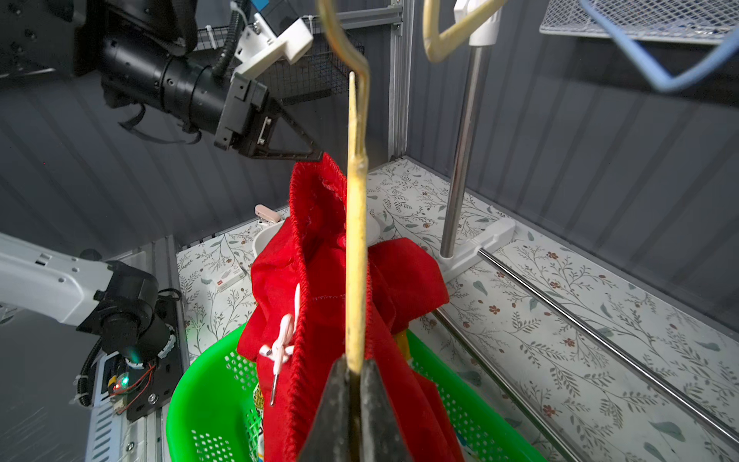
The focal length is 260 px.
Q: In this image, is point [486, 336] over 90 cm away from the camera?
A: nope
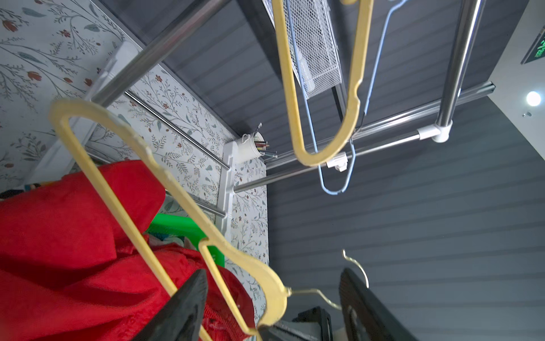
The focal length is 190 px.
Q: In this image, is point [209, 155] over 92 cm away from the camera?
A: nope
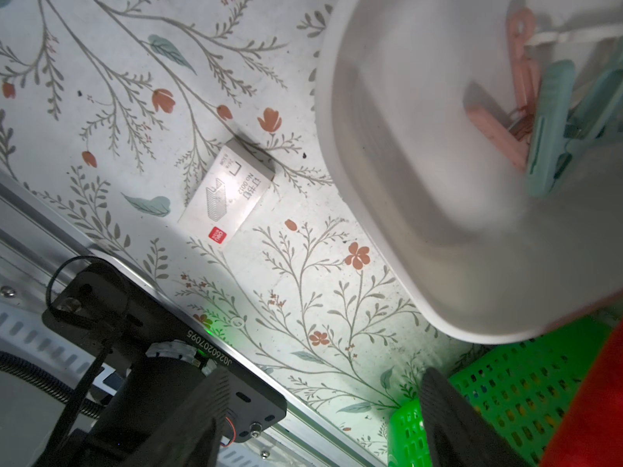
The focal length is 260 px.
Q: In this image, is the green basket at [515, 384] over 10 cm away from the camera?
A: yep
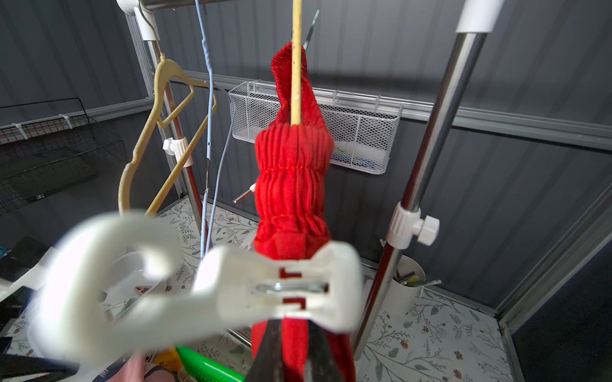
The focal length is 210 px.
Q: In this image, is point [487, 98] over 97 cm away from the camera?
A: nope
